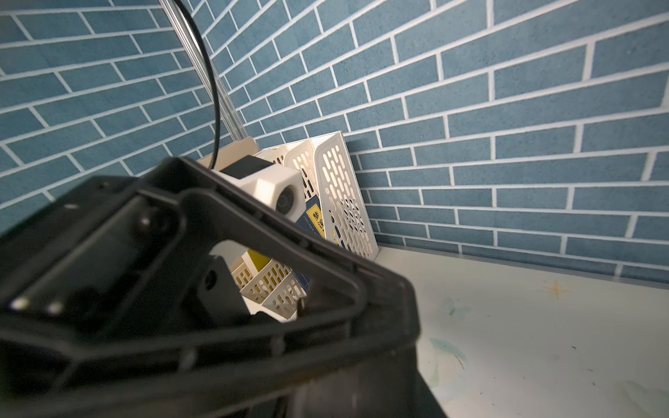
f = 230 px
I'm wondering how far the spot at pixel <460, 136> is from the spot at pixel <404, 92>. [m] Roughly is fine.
0.11
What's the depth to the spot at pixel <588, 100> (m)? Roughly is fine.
0.27
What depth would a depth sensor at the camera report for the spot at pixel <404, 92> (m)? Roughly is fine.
0.38
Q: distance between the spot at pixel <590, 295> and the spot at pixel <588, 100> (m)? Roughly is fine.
0.25
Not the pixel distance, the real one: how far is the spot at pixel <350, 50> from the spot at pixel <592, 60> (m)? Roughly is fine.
0.31
